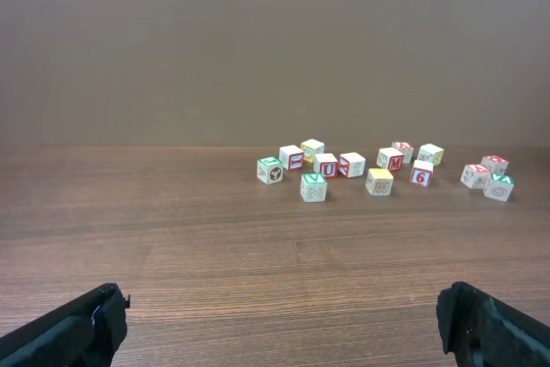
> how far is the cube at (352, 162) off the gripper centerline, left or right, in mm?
right 104 millimetres
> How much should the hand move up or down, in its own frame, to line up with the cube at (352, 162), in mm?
down 128 millimetres
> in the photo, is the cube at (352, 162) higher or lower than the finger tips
higher
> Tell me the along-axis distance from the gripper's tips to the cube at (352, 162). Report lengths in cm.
41.8 centimetres
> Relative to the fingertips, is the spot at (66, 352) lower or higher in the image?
lower
